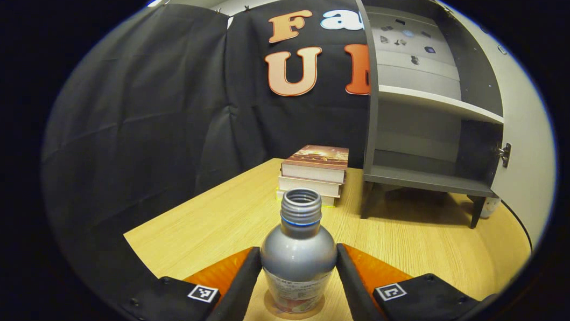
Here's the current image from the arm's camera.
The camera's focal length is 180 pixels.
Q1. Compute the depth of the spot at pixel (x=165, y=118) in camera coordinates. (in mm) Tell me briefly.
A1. The depth of the spot at pixel (x=165, y=118) is 652 mm.

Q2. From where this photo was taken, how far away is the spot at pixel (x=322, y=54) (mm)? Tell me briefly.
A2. The estimated depth of the spot at pixel (x=322, y=54) from the camera is 674 mm.

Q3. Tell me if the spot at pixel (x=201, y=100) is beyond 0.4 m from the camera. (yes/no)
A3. Yes

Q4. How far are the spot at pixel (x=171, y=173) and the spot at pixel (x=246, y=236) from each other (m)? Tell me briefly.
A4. The spot at pixel (x=171, y=173) and the spot at pixel (x=246, y=236) are 0.610 m apart.

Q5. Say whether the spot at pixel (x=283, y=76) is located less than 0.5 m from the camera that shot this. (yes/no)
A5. No

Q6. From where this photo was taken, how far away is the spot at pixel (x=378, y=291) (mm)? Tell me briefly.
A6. Seen from the camera, the spot at pixel (x=378, y=291) lies at a depth of 54 mm.

